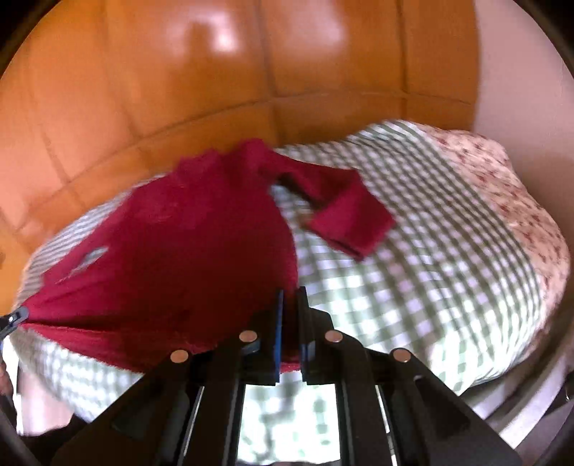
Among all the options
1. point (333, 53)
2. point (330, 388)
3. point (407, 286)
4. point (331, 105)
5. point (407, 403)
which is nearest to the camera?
point (407, 403)

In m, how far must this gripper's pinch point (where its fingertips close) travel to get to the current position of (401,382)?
0.086

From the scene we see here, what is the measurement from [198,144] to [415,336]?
0.642 metres

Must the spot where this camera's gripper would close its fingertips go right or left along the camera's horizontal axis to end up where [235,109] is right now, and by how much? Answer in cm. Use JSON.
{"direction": "left", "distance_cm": 12.8}

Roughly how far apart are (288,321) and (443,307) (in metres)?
0.205

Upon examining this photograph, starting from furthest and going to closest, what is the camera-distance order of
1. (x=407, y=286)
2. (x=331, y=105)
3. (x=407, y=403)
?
(x=331, y=105) → (x=407, y=286) → (x=407, y=403)

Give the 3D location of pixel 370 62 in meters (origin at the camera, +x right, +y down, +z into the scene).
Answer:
(0.216, -0.444, 0.393)

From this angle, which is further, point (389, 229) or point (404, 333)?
point (389, 229)

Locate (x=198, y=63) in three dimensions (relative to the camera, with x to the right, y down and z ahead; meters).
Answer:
(-0.207, -0.425, 0.379)

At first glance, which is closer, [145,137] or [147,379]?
[147,379]

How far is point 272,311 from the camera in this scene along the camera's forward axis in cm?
9.7

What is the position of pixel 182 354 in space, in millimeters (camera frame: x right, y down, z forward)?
(-37, 43, 67)

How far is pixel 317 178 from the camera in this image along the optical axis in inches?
14.42

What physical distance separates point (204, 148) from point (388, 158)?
0.483 metres

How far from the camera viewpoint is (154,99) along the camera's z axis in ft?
1.394

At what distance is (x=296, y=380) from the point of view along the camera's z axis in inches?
7.43

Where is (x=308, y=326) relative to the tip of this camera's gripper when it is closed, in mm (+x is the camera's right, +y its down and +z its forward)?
(9, -1, -45)

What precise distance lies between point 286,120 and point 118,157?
1.744 feet

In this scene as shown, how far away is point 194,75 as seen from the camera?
1.316 feet

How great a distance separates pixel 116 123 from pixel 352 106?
680 mm

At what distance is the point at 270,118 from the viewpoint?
520 mm

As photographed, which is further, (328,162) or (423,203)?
(328,162)

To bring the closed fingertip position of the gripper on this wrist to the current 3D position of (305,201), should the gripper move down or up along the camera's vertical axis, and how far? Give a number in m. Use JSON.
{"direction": "up", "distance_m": 0.096}

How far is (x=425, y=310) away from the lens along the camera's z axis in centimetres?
20.1

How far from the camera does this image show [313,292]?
0.784 feet

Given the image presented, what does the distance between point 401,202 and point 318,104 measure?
340 mm

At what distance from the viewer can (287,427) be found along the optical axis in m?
0.168
